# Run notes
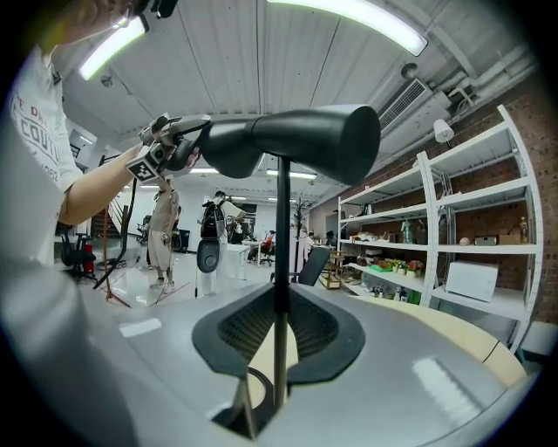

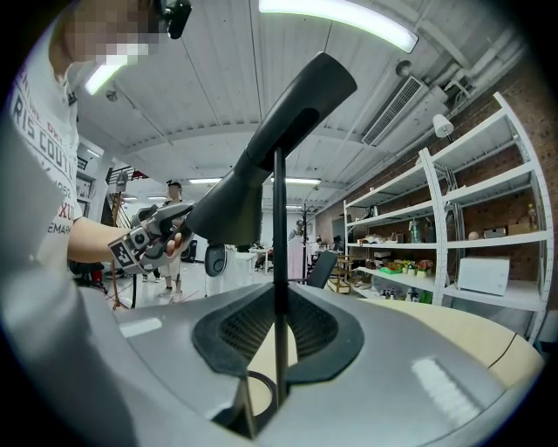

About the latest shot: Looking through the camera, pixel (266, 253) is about 387 cm away.
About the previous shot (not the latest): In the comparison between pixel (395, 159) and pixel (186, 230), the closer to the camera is pixel (395, 159).
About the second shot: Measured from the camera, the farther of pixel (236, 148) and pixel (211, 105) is pixel (236, 148).
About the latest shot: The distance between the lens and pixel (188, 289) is 215 cm.
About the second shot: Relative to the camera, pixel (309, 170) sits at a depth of 331 cm.
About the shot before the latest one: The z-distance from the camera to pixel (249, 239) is 407 cm.
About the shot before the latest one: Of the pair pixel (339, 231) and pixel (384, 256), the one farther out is pixel (339, 231).
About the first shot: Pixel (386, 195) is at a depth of 197 cm.
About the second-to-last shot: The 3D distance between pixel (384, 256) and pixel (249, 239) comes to 356 cm.
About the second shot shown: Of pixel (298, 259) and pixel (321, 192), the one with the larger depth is pixel (321, 192).
